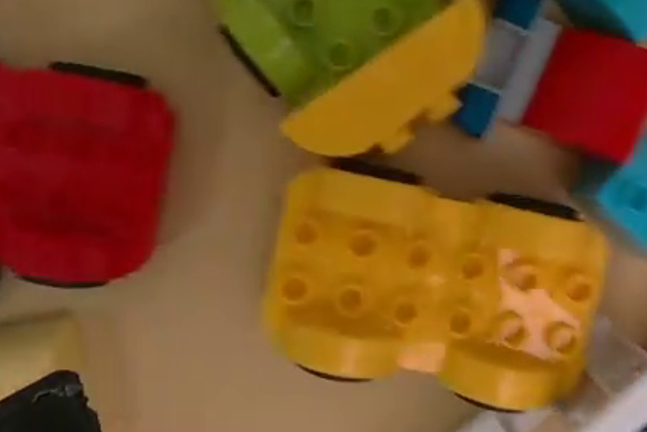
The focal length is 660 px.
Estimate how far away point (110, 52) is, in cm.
20.4
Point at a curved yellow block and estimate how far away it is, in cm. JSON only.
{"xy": [383, 83], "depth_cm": 17.8}
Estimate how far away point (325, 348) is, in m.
0.182
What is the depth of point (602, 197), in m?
0.188
